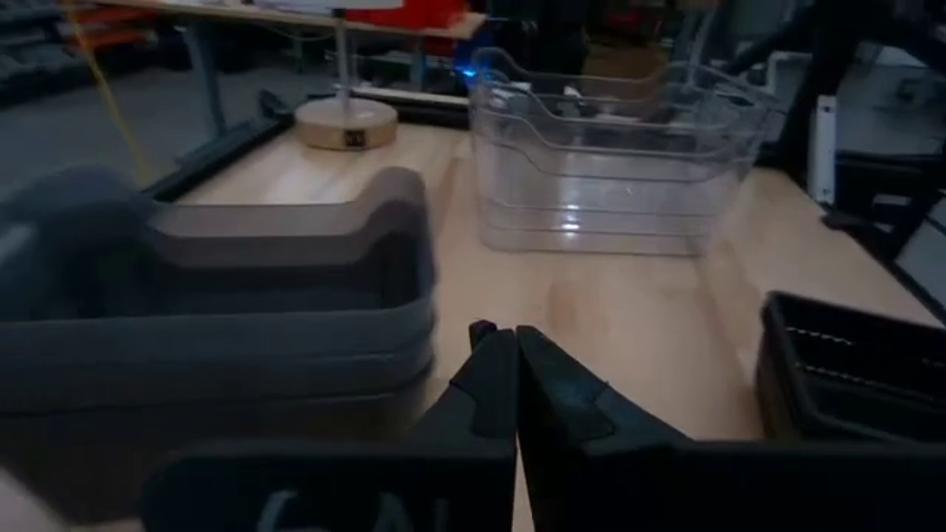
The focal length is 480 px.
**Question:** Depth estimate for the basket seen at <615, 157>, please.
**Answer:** About 410 mm.

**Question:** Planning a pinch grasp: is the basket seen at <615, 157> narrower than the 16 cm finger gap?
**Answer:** No.

